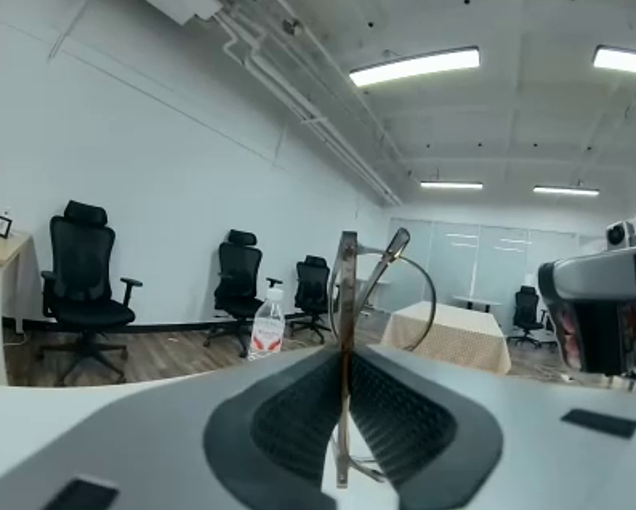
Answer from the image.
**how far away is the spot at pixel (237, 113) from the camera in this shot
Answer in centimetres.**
252.6 cm

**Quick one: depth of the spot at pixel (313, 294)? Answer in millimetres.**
3605 mm

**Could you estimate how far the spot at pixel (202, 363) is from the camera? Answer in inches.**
78.3 in

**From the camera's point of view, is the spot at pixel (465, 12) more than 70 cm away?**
Yes

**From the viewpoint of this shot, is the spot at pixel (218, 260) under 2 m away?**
No

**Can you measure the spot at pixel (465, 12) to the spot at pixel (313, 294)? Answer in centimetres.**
403.1 cm

